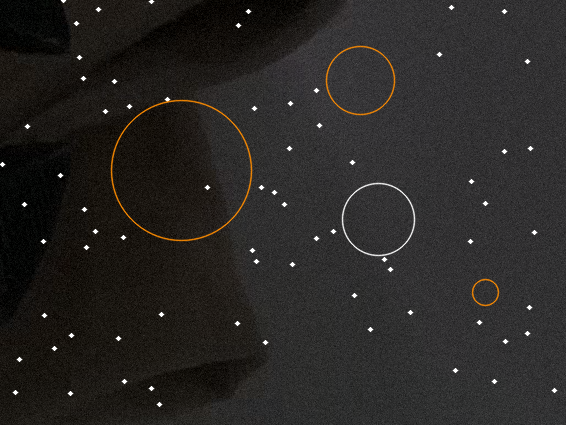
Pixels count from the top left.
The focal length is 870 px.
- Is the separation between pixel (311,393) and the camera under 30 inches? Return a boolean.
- true
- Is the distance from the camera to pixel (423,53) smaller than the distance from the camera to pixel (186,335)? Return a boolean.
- false
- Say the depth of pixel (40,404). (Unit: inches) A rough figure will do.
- 10 inches
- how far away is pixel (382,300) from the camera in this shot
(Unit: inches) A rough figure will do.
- 13 inches
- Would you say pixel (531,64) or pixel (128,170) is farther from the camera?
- pixel (531,64)
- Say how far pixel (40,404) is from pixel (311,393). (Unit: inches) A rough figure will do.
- 4 inches
